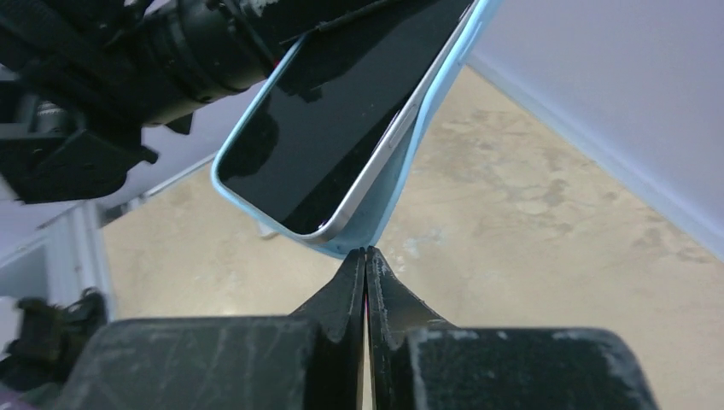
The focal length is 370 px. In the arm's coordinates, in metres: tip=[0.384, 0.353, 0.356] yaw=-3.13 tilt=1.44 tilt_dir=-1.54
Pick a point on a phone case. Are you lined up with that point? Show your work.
Phone case: at (360, 234)
Spot straight below the gripper: (364, 275)
Offset right in the image: about 0.004 m
Offset up in the image: about 0.004 m
Image right, in the arm's axes = (cos(yaw), sin(yaw)) = (cos(-3.13), sin(-3.13)) = (-1.000, -0.012)
Image up, in the arm's axes = (-sin(yaw), cos(yaw)) = (0.012, -1.000)
Move = offset right * image right + offset up * image up = 0.004 * (-1.000, -0.012) + 0.004 * (0.012, -1.000) = (-0.004, -0.004) m
New position = tip + move = (0.384, 0.353) + (-0.004, -0.004) = (0.380, 0.349) m
Distance to move = sqrt((-0.004)^2 + (-0.004)^2) = 0.006 m
Lined up (within 0.02 m)? 0.006 < 0.02, so yes
